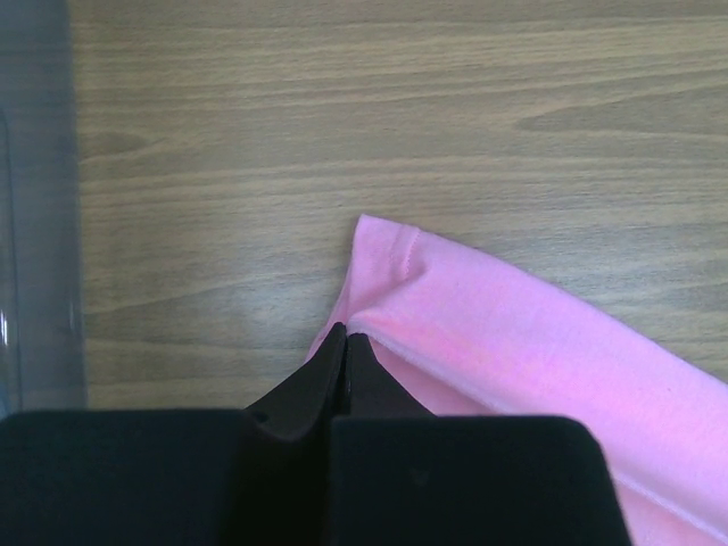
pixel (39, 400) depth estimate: 17.9 cm
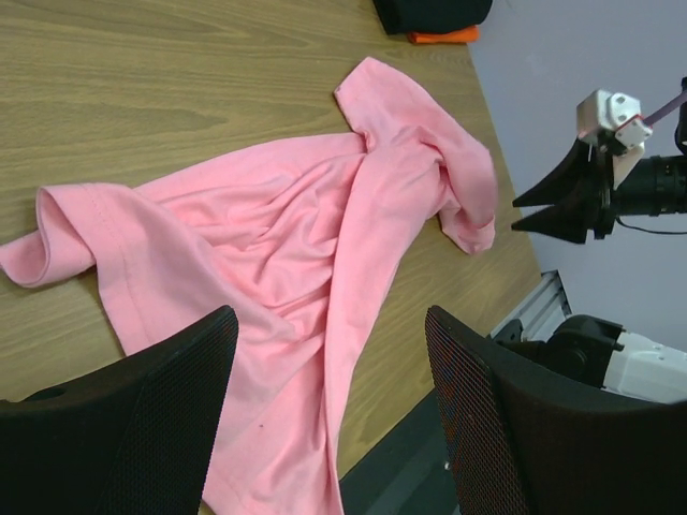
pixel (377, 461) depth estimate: 38.8 cm
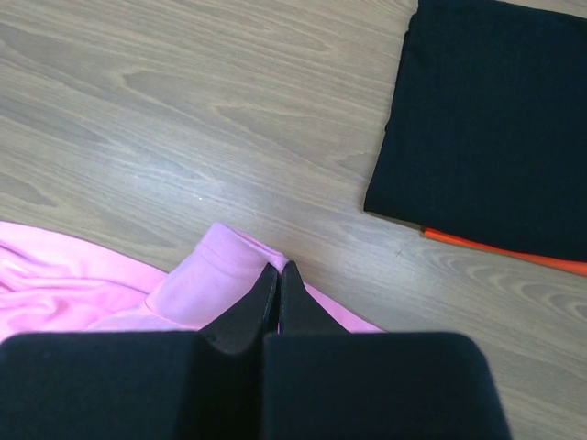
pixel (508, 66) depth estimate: 31.8 cm
